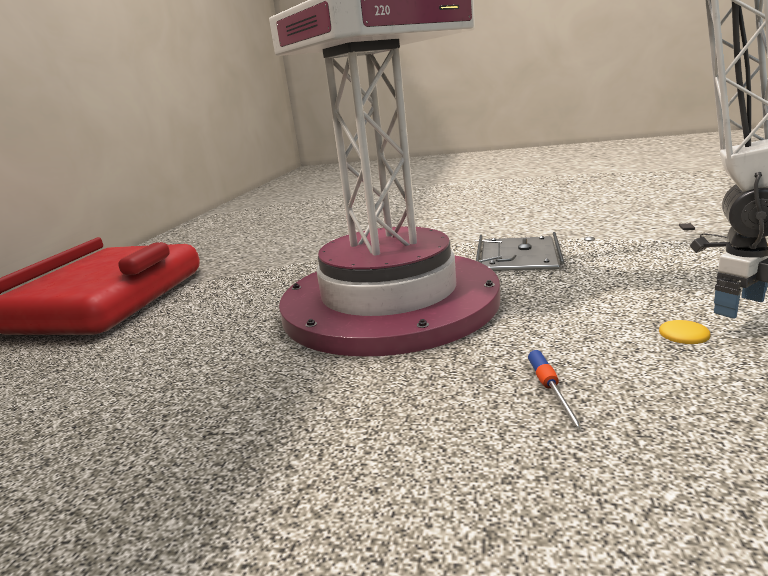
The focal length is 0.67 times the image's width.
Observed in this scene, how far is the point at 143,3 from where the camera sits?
232.2 centimetres

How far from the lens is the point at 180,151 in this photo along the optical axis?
8.398ft

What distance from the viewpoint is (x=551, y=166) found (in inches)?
113.52

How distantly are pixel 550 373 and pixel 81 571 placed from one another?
0.753 metres

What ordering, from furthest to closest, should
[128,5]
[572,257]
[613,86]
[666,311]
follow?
1. [613,86]
2. [128,5]
3. [572,257]
4. [666,311]

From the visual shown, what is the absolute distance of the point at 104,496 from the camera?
0.793 meters

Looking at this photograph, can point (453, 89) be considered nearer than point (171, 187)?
No

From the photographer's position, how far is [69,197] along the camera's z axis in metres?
1.907

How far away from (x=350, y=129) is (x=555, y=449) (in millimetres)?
3419

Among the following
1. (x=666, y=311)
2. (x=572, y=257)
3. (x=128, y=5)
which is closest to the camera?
(x=666, y=311)

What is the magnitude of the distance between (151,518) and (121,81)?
6.610 feet

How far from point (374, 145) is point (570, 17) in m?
1.515

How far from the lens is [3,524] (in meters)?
0.761

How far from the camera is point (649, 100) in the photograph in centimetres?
337.8

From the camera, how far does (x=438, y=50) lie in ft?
11.573

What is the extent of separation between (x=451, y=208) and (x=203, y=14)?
1758 mm

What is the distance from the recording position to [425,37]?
46.18 inches

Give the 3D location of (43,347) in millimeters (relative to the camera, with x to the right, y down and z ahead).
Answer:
(-874, 153, 1343)

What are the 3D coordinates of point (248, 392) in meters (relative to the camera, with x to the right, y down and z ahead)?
(-0.266, 0.205, 1.026)

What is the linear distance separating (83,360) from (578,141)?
10.821ft

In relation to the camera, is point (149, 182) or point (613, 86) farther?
point (613, 86)

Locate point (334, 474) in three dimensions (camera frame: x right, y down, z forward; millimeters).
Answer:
(-74, 279, 782)

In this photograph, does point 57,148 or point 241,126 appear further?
point 241,126
